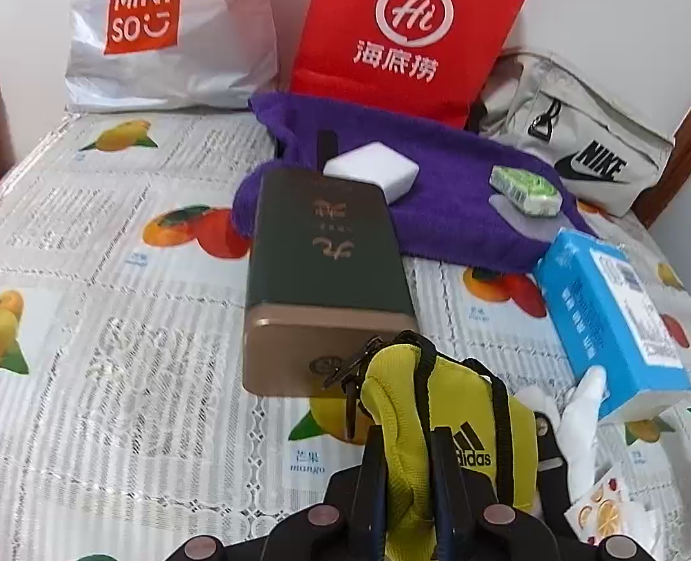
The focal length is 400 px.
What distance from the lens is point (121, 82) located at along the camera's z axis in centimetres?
34.1

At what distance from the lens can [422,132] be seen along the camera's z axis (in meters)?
0.44

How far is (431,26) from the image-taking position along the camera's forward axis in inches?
15.00

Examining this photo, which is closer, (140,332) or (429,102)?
(140,332)

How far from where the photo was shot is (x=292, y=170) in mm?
240

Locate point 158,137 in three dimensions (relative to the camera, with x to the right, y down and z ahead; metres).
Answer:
(-0.189, -0.146, 0.350)

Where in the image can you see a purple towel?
(446,212)

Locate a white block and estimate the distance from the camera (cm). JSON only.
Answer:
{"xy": [372, 169], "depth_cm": 31.6}

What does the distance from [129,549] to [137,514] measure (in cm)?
1.7

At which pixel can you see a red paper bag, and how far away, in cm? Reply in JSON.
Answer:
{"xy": [408, 17], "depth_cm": 37.4}

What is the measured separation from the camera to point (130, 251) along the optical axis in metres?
0.25

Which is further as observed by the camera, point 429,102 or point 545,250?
point 429,102

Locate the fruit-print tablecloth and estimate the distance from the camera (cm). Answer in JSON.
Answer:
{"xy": [91, 340], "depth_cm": 19.5}

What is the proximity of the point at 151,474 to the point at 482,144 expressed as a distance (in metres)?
0.48

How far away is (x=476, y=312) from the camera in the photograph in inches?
11.23

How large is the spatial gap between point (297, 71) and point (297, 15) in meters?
0.08

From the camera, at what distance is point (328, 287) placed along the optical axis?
179 mm

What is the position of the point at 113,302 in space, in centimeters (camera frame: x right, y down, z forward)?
(-14.4, 0.8, 21.6)

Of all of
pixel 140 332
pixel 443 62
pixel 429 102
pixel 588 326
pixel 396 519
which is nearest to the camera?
pixel 396 519

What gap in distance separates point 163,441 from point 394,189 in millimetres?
257

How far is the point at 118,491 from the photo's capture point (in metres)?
0.14
